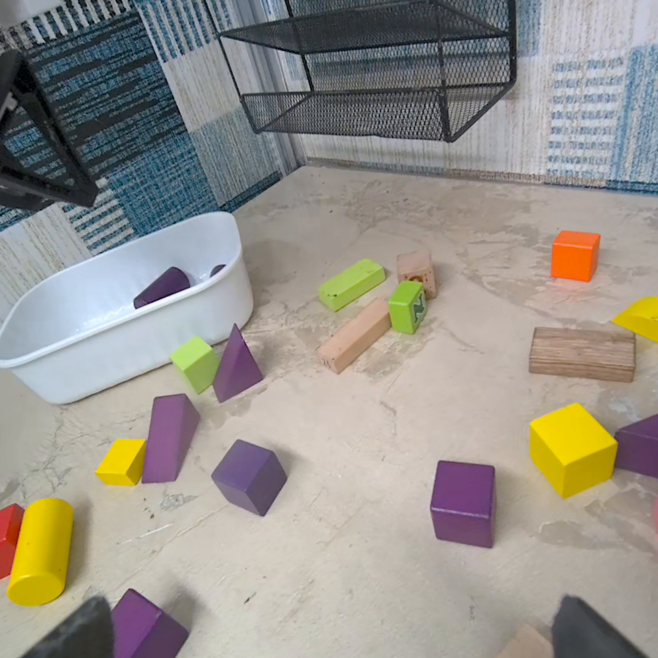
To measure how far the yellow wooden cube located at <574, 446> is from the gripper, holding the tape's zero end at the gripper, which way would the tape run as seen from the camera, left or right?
Right
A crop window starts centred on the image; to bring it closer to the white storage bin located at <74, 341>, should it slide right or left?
Left
